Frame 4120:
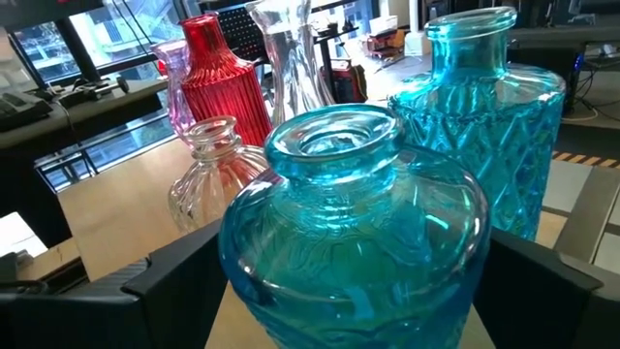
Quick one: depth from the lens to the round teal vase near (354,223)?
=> 72 millimeters
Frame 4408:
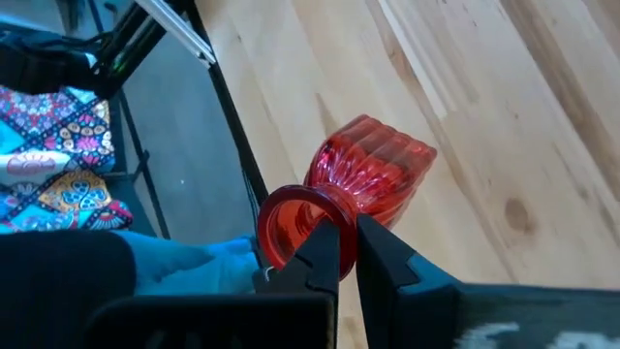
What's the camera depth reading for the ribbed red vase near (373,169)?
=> 134 millimeters
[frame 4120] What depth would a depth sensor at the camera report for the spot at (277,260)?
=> 72 millimeters
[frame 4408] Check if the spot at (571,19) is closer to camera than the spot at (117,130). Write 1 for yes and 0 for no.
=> 1
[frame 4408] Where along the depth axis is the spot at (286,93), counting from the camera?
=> 394 millimeters
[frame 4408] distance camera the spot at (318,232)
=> 89 millimeters
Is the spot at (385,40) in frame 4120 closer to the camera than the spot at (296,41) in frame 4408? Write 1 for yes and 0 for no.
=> 0
